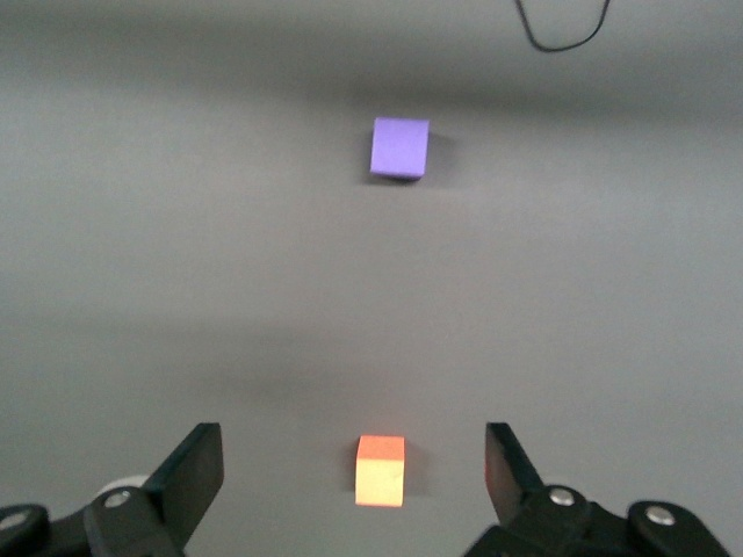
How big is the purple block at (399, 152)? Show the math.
Real size: about 6.4 cm
Edges: (397, 177), (402, 119)
Size in pixels = sqrt((402 - 397)^2 + (177 - 119)^2) = 58 px
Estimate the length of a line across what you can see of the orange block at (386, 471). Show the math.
Real size: about 5.8 cm
Edges: (357, 470), (403, 472)
Size in pixels = sqrt((403 - 357)^2 + (472 - 470)^2) = 46 px
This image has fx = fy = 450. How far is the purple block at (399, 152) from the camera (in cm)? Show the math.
Depth = focal length * real size / size in pixels = 450 * 6.4 / 58 = 49.7 cm
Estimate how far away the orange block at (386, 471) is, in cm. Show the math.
Depth = focal length * real size / size in pixels = 450 * 5.8 / 46 = 56.7 cm
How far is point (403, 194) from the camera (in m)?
0.571
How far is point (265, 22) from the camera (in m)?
0.550
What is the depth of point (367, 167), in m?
0.568
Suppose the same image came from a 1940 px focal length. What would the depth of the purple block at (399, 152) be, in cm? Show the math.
Depth = focal length * real size / size in pixels = 1940 * 6.4 / 58 = 214.1 cm
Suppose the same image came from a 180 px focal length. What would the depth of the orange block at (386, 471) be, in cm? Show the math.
Depth = focal length * real size / size in pixels = 180 * 5.8 / 46 = 22.7 cm
